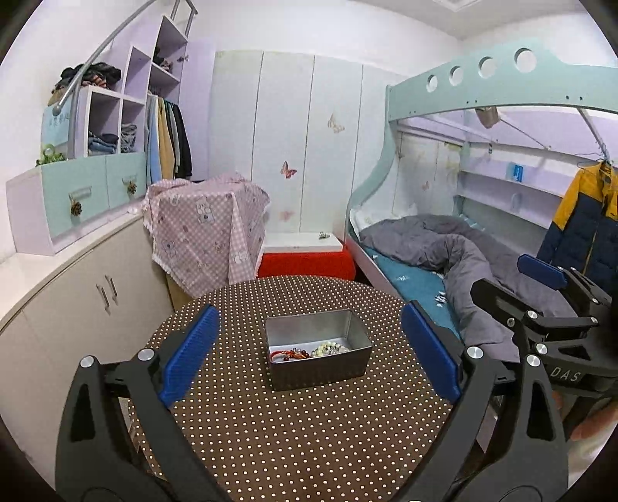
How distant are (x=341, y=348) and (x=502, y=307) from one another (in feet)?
1.017

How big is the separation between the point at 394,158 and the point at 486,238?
0.987 meters

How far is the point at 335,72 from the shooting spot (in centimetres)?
151.9

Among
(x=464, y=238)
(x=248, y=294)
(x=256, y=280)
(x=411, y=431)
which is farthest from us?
(x=464, y=238)

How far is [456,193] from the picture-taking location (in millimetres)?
1998

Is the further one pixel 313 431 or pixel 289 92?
pixel 289 92

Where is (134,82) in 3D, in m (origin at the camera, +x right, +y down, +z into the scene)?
(-0.976, -0.865, 0.830)

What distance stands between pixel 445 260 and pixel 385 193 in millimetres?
895

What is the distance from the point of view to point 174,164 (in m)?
1.248

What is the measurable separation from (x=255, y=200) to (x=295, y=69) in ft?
3.486

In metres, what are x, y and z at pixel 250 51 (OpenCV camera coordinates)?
(-0.449, -1.416, 1.359)

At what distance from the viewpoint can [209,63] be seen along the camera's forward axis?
4.183 feet

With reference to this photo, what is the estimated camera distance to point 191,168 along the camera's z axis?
1.517 m

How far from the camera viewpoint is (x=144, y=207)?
0.925 meters

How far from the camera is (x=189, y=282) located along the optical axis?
1117 millimetres

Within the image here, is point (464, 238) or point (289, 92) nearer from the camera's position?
point (464, 238)

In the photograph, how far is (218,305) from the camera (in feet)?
1.529
